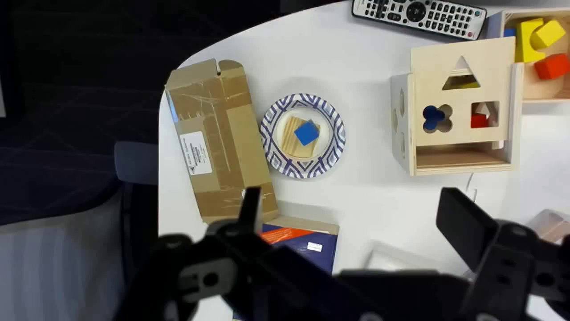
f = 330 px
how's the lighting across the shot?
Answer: Bright tabletop, very dark upper left
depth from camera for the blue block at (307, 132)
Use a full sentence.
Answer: The z-distance from the camera to the blue block at (307, 132) is 56.5 cm.
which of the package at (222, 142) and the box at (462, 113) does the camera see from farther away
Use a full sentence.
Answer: In this photo, of the package at (222, 142) and the box at (462, 113), the more distant one is the package.
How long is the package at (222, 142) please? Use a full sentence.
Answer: The longest side of the package at (222, 142) is approximately 26.2 cm.
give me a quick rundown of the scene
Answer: A white table with a curved edge holds a cardboard box, a patterned plate with small blocks on it, a wooden shape-sorter box and a remote control. More colored blocks sit in a wooden tray at the upper right. Dark gripper parts cover much of the bottom, and the area left of the table is dark with a grey chair-like shape.
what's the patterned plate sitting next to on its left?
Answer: A brown cardboard box is just to the left of the plate.
